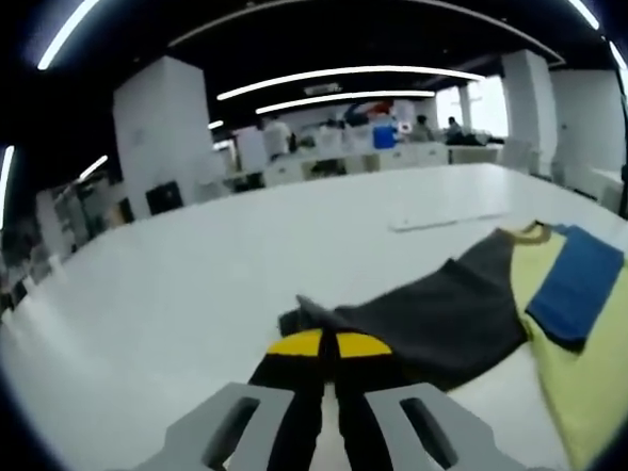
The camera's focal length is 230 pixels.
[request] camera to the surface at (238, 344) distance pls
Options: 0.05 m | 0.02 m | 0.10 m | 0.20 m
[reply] 0.20 m
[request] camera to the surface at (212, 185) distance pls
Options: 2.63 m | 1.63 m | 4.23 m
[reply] 2.63 m
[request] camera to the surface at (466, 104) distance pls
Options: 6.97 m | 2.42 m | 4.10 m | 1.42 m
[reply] 4.10 m
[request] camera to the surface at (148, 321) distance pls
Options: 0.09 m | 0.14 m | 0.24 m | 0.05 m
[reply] 0.24 m
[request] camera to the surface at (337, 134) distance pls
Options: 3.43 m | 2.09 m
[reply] 2.09 m
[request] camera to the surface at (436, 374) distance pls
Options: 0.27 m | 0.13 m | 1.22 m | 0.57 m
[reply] 0.13 m
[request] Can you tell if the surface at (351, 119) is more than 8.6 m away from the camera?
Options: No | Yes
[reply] No
